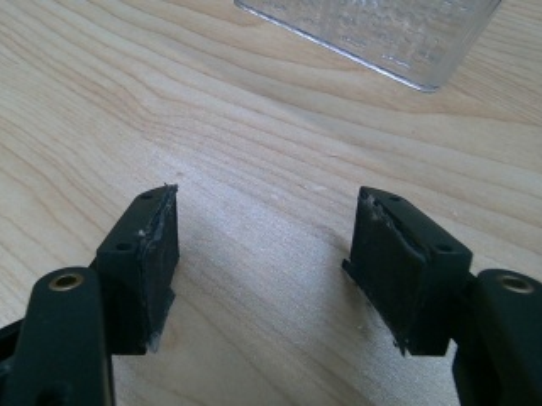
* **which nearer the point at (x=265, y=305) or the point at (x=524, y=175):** the point at (x=265, y=305)
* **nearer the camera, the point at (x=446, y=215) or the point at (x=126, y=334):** the point at (x=126, y=334)
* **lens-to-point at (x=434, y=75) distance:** 14.1 cm
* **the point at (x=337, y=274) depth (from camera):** 10.8 cm
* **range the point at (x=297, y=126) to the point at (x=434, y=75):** 5.4 cm
